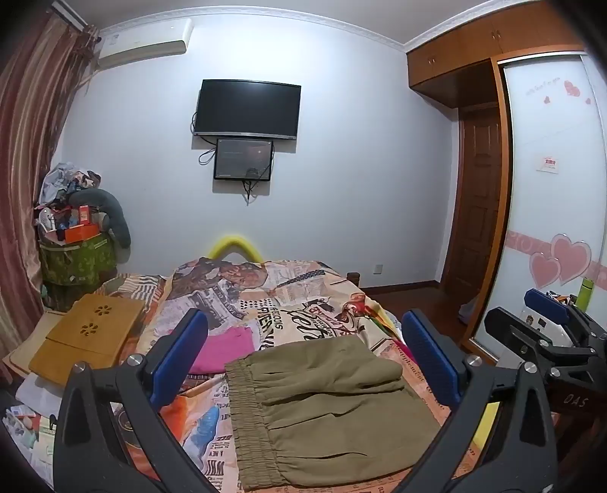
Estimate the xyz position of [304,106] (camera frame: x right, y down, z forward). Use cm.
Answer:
(-0.7, -104.1, 154.1)

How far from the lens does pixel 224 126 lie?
1.376 m

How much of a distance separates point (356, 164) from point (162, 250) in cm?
166.2

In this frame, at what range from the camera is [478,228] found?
1770 mm

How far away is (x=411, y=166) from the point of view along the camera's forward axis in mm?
1925

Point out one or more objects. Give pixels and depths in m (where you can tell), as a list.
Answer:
- cluttered green bin (75, 257)
- pink garment (227, 349): 0.563 m
- olive-khaki pants (325, 409): 0.317 m
- wardrobe (549, 189)
- wooden lap table (87, 337)
- printed bedspread (265, 303): 0.836 m

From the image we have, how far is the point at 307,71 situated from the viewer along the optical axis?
146.1 centimetres

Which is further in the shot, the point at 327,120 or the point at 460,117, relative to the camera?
the point at 460,117

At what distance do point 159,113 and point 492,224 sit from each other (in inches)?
113.55

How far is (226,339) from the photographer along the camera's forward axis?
609mm

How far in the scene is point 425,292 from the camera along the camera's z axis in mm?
2215

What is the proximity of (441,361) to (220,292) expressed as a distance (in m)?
0.854

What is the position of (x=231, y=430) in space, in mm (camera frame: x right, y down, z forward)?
(-121, 307, 278)

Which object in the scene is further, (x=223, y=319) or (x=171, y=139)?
(x=171, y=139)

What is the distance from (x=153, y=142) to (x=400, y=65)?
2.266 metres

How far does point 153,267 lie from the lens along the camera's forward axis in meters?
1.539

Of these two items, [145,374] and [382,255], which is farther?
[382,255]

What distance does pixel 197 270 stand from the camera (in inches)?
35.13
